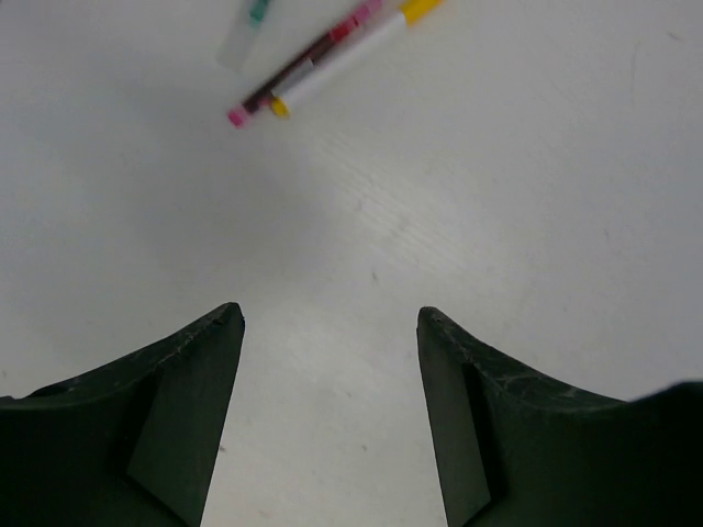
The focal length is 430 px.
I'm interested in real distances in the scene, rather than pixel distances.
From the spot at pixel (x=664, y=357) to the spot at pixel (x=316, y=289) it is 27.4 cm.
The 3D distance between the spot at pixel (x=336, y=46) and the spot at pixel (x=437, y=180) comes to 10.3 cm.
Ranking the spot at pixel (x=30, y=339) and the spot at pixel (x=664, y=357) by depth, the farther comes out as the spot at pixel (x=664, y=357).
From where the picture was taken, the spot at pixel (x=437, y=180) is about 28.1 cm away.
The range from the camera to the spot at pixel (x=336, y=46) is 25.5 cm.
